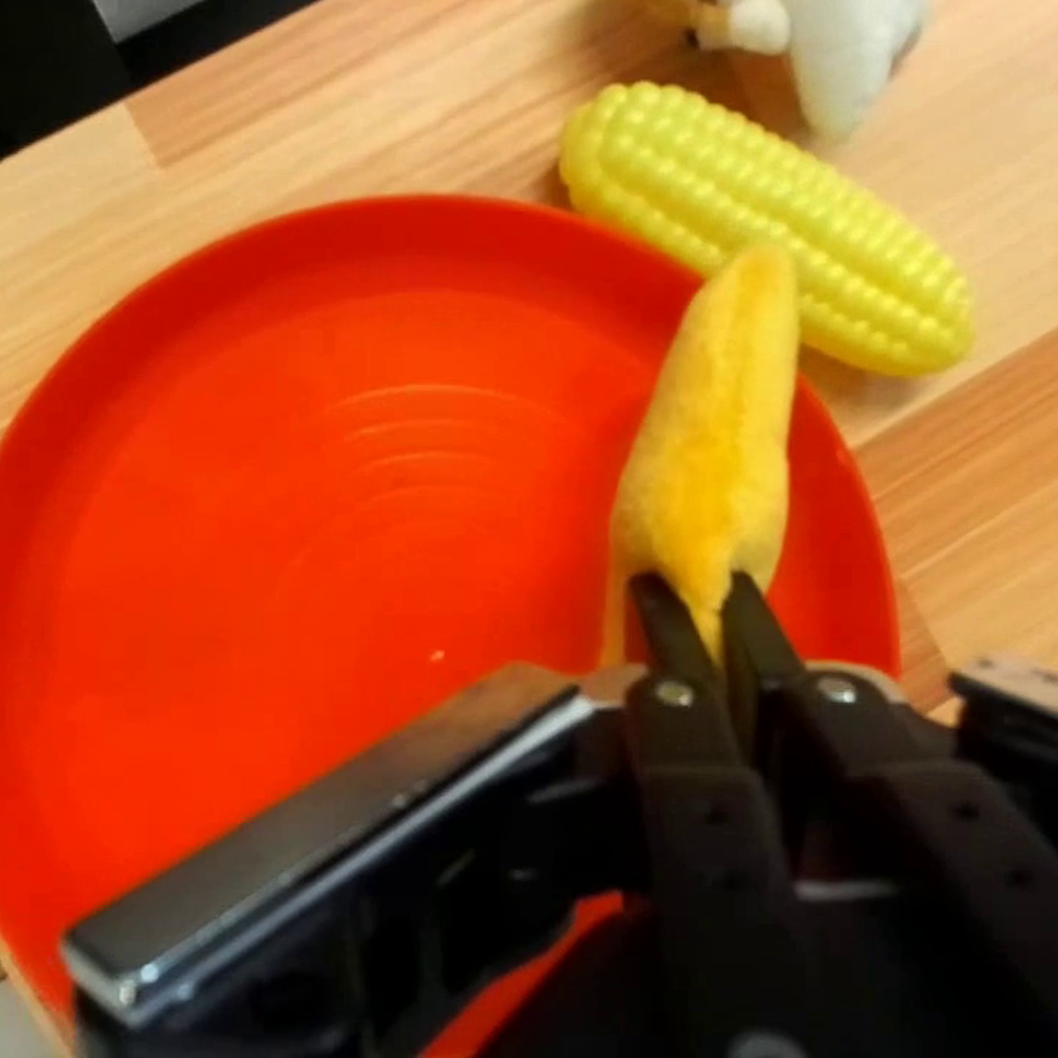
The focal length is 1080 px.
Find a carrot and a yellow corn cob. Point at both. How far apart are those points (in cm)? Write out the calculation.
Carrot: at (711, 428), depth ≈ 17.0 cm
Yellow corn cob: at (760, 221), depth ≈ 19.9 cm
Gap across the image ≈ 4.4 cm
Depth gap = 19.9 - 17.0 = 2.9 cm
Straight-line distance = √(gap across the image² + depth gap²) = √(4.4² + 2.9²) = 5.3 cm
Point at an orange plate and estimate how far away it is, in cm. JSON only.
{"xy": [275, 487], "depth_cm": 21.2}
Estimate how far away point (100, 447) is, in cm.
20.4
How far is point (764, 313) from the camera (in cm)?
17.6
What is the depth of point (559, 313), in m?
0.218
